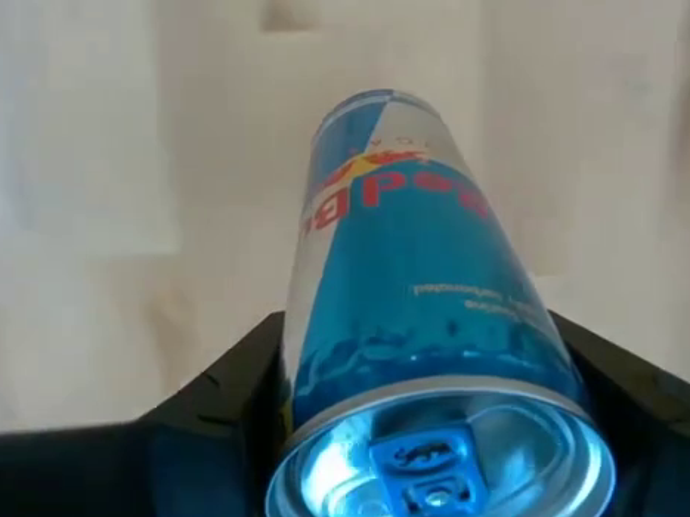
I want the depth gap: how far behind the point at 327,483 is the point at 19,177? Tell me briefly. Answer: It's 148 millimetres farther away.
